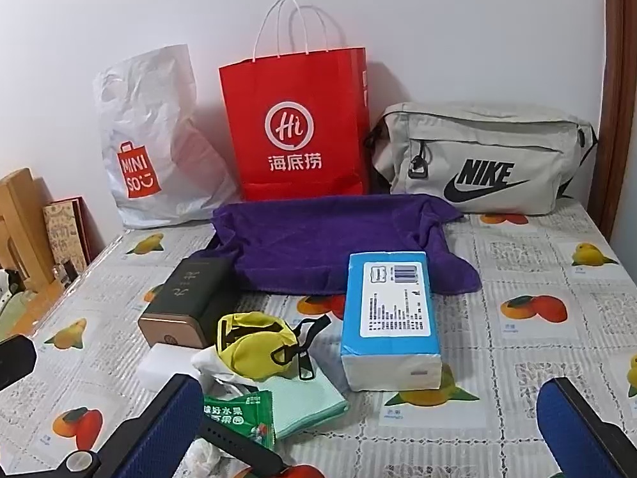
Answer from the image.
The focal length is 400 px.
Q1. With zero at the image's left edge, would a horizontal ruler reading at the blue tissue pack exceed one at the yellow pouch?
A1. yes

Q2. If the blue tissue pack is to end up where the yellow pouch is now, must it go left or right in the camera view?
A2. left

